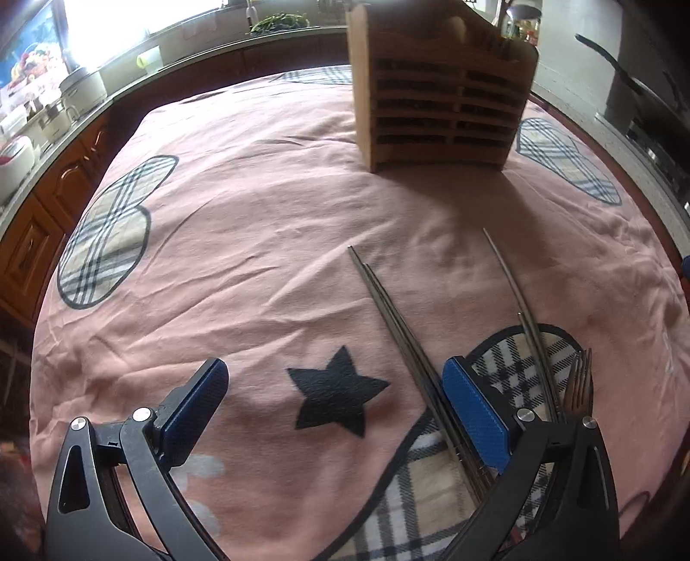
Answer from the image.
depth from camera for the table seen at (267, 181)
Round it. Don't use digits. eight inches
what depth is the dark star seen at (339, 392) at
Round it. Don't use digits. five inches
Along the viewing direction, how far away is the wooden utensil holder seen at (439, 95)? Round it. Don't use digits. six inches
